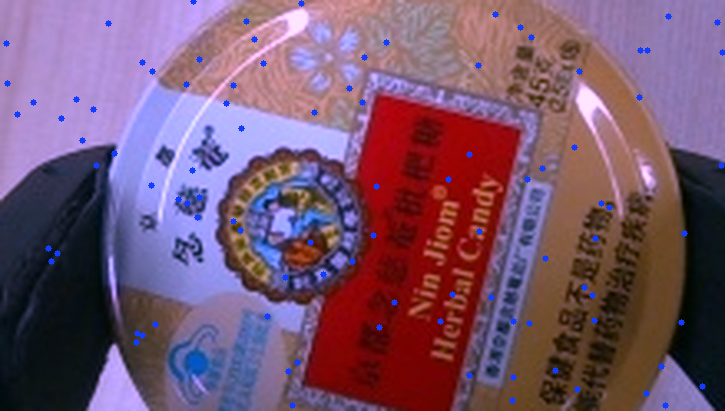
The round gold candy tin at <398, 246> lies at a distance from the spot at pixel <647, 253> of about 3 cm.
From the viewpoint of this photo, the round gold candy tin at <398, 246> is 8 cm away.
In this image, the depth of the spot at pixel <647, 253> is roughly 8 cm.
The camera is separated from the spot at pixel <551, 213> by 8 cm.
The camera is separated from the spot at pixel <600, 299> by 8 cm.
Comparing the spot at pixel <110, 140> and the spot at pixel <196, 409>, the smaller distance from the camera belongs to the spot at pixel <196, 409>.
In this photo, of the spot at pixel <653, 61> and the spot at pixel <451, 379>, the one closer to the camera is the spot at pixel <451, 379>.
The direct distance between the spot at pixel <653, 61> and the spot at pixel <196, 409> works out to 13 cm.
